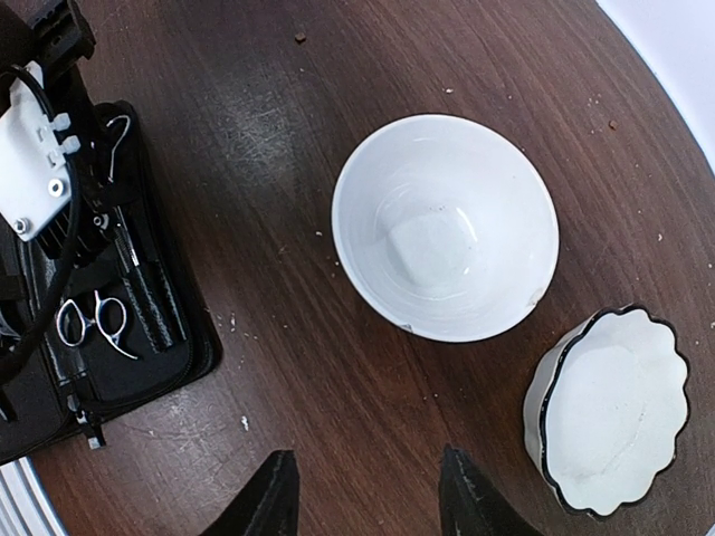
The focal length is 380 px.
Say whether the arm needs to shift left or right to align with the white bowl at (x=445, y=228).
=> right
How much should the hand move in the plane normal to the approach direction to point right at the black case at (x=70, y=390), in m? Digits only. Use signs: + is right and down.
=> [-0.193, 0.062]
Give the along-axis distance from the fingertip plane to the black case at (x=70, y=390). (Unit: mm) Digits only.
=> 76
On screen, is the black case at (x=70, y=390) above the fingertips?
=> yes
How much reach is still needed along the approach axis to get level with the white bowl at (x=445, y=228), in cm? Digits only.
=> 16.0
